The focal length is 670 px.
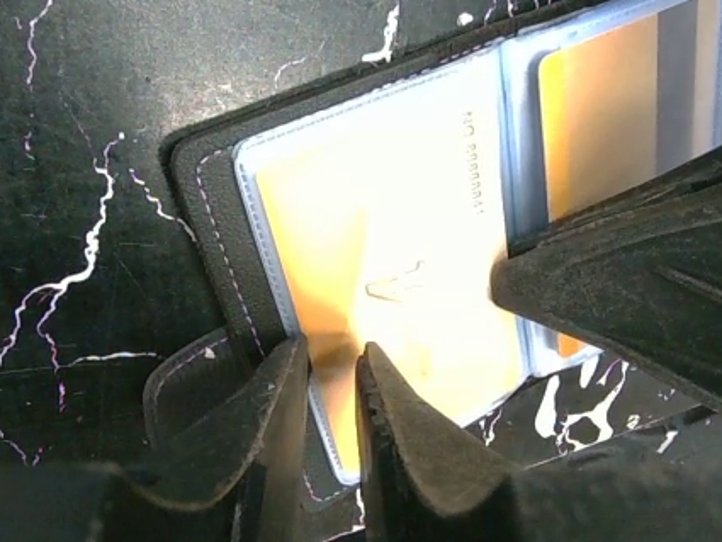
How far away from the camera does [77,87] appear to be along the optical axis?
110 millimetres

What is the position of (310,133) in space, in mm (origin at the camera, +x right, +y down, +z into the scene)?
(-10, -27, 130)

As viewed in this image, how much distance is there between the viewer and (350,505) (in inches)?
7.25

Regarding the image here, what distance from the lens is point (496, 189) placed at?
0.515 feet

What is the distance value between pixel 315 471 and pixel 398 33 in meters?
0.105

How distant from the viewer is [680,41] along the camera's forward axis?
0.169 meters

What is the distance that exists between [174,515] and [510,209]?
13.1 cm

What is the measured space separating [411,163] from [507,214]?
3.1 centimetres

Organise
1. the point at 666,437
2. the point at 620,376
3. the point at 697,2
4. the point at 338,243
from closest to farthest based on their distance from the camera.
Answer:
1. the point at 338,243
2. the point at 697,2
3. the point at 620,376
4. the point at 666,437

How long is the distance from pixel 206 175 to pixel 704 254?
3.85 inches

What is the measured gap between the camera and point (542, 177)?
16.3 centimetres

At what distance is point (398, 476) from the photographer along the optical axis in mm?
76

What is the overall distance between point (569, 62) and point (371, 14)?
0.170 ft

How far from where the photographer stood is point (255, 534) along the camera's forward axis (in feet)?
0.215

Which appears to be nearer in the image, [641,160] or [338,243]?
[338,243]

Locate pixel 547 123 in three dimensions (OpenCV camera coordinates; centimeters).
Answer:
(4.4, -3.5, 15.7)

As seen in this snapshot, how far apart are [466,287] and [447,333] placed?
0.012 m

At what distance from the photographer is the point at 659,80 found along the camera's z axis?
0.559 feet

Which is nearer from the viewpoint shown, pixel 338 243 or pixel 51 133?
pixel 51 133

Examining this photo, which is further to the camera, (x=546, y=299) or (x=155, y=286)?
(x=546, y=299)

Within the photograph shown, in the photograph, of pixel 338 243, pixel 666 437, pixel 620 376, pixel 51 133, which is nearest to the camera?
pixel 51 133

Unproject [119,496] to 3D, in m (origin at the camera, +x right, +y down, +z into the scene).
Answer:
(-0.013, 0.012, 0.036)

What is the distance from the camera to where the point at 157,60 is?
0.115 m
